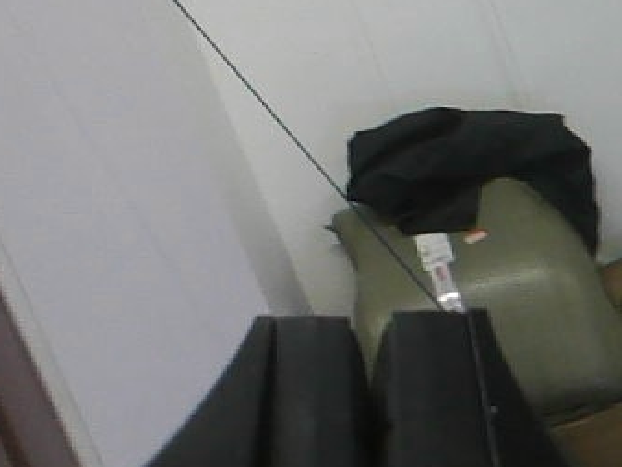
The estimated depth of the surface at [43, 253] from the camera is 1.50 meters.
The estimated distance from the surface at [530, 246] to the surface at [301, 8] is 0.90 meters.
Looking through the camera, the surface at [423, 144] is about 2.28 meters away.
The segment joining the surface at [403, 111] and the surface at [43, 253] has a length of 1.21 meters.
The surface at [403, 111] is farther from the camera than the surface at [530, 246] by 0.36 meters.
